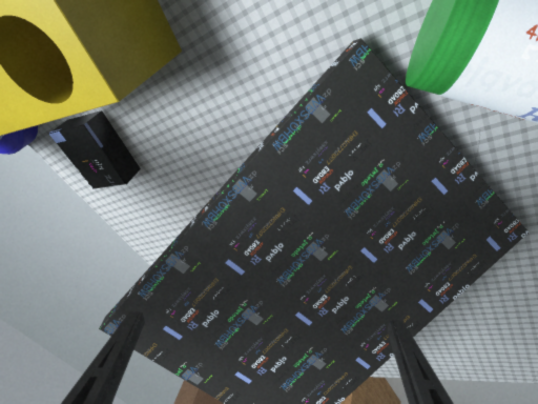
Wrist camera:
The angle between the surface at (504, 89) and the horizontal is 22°.
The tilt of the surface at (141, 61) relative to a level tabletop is 90°.
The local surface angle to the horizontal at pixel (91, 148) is 1°.
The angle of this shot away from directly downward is 45°.
